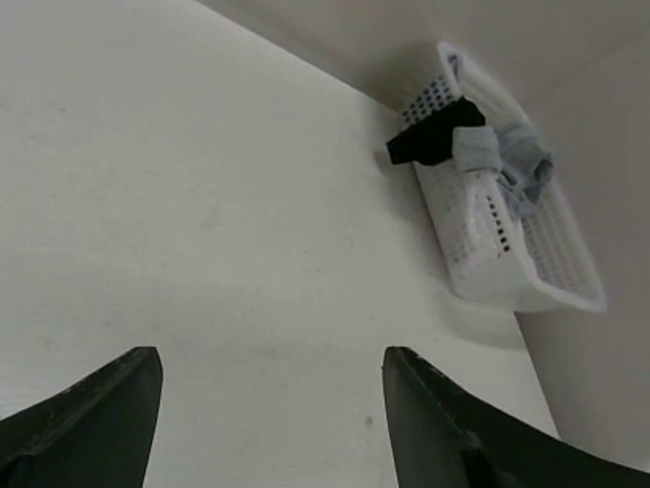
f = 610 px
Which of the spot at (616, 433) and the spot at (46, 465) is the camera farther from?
The spot at (616, 433).
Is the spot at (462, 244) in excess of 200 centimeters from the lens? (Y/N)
N.
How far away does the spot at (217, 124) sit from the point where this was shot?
54.8 centimeters.
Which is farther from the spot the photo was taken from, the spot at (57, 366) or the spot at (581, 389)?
The spot at (581, 389).
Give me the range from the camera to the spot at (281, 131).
62.2 centimeters.
